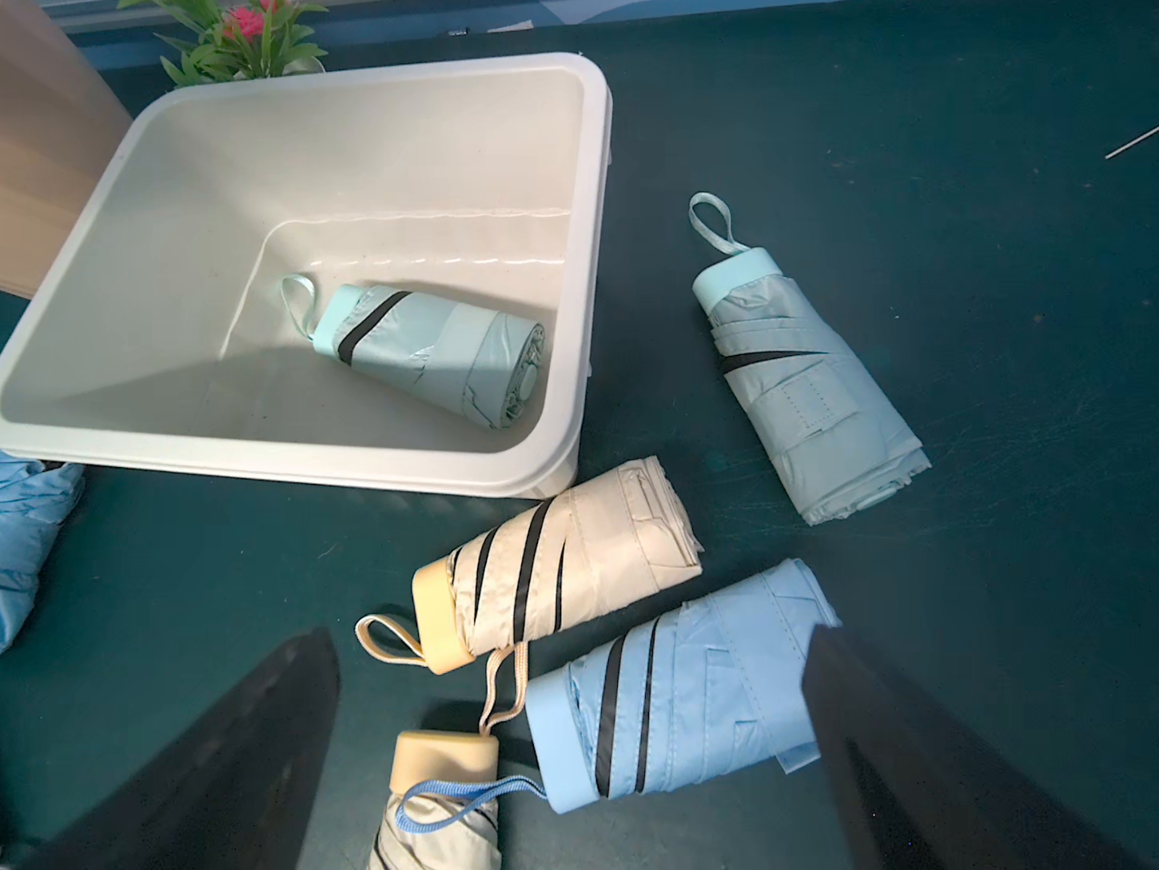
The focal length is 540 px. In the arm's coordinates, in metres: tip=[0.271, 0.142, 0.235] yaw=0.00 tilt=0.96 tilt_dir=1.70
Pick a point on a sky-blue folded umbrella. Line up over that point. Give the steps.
Sky-blue folded umbrella: at (683, 708)
Where the gripper would land: (636, 678)
Gap right in the image ~ 0.023 m
Gap up in the image ~ -0.012 m
Image right, in the arm's axes = (cos(yaw), sin(yaw)) = (cos(0.00), sin(0.00)) = (1.000, 0.000)
Image up, in the arm's axes = (-sin(yaw), cos(yaw)) = (0.000, 1.000)
Move = gap right * image right + gap up * image up = 0.023 * (1.000, 0.000) + (-0.012) * (0.000, 1.000) = (0.023, -0.012) m
New position = tip + move = (0.271, 0.142) + (0.023, -0.012) = (0.294, 0.130) m
Length of the move = sqrt(0.023**2 + (-0.012)**2) = 0.026 m
Lined up before moving (within 0.02 m)? 0.026 >= 0.02, so no
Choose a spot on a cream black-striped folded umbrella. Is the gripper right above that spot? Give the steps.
Cream black-striped folded umbrella: at (567, 568)
Where the gripper would land: (636, 678)
Gap right in the image ~ -0.033 m
Gap up in the image ~ 0.049 m
Image right, in the arm's axes = (cos(yaw), sin(yaw)) = (cos(0.00), sin(0.00)) = (1.000, 0.000)
Image up, in the arm's axes = (-sin(yaw), cos(yaw)) = (0.000, 1.000)
Move = gap right * image right + gap up * image up = -0.033 * (1.000, 0.000) + 0.049 * (0.000, 1.000) = (-0.033, 0.049) m
New position = tip + move = (0.271, 0.142) + (-0.033, 0.049) = (0.238, 0.191) m
Length of the move = sqrt((-0.033)**2 + 0.049**2) = 0.059 m
Lined up (within 0.02 m)? 0.059 >= 0.02, so no
